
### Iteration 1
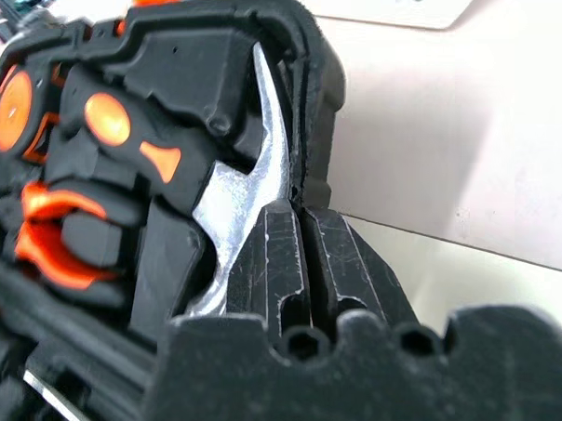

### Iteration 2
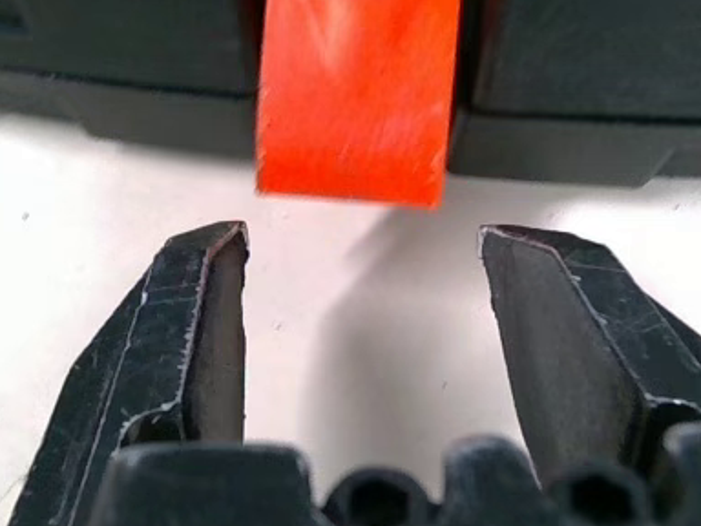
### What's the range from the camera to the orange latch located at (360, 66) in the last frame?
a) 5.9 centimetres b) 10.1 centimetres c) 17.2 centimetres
b

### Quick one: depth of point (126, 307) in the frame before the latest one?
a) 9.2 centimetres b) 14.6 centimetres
b

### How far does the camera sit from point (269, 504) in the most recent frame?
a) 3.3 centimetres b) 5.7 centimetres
b

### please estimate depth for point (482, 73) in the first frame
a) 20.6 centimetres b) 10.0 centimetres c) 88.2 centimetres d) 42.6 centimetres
a

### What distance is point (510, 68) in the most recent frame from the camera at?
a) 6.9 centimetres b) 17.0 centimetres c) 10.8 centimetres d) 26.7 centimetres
c

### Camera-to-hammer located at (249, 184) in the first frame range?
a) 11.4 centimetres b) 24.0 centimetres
a

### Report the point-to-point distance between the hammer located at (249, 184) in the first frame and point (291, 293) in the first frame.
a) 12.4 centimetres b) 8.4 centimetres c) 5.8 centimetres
c

